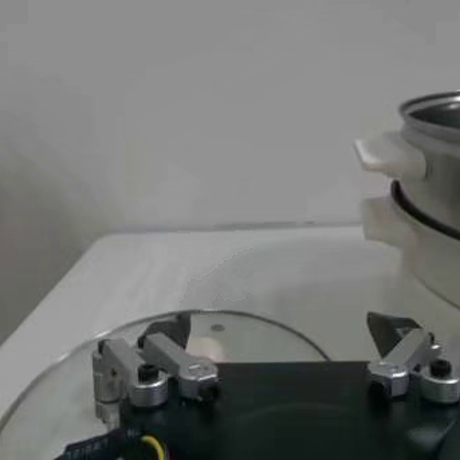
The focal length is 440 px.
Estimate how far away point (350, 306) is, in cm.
49.4
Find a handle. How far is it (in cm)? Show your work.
Pixel: (385, 153)
Edge pixels: (357, 156), (423, 156)
Span in pixels = 423 - 357 = 66 px
Actual span: about 4.8 cm
Distance = focal length * actual span / span in pixels = 440 * 4.8 / 66 = 32.0 cm
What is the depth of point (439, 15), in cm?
58.2
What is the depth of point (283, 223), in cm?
70.6
